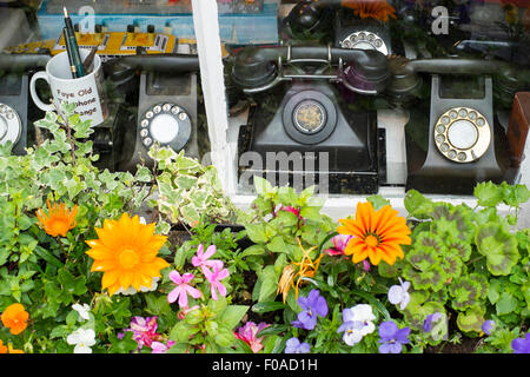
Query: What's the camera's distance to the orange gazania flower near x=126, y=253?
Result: The z-distance from the camera to the orange gazania flower near x=126, y=253 is 0.94 m.
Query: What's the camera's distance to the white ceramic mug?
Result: The z-distance from the camera to the white ceramic mug is 1.33 m.
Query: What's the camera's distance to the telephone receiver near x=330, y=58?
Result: The z-distance from the camera to the telephone receiver near x=330, y=58 is 1.36 m.
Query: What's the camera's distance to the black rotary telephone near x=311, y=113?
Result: The z-distance from the camera to the black rotary telephone near x=311, y=113 is 1.39 m.
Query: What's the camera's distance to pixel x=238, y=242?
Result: The z-distance from the camera to pixel x=238, y=242 is 1.08 m.
